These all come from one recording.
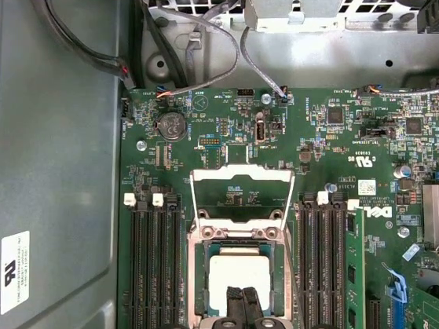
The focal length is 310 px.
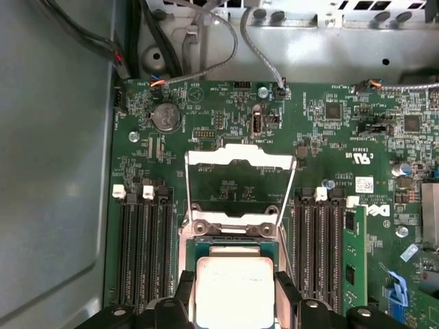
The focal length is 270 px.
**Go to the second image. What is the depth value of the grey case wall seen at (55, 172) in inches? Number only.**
5.4

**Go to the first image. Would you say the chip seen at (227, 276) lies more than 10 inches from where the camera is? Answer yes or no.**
no

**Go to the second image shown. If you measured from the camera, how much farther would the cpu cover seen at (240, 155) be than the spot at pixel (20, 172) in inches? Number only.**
1.3

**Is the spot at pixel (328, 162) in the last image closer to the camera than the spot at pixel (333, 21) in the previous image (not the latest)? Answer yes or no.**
no

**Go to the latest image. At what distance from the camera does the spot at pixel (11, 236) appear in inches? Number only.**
4.3

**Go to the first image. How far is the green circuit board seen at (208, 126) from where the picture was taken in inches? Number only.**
9.3

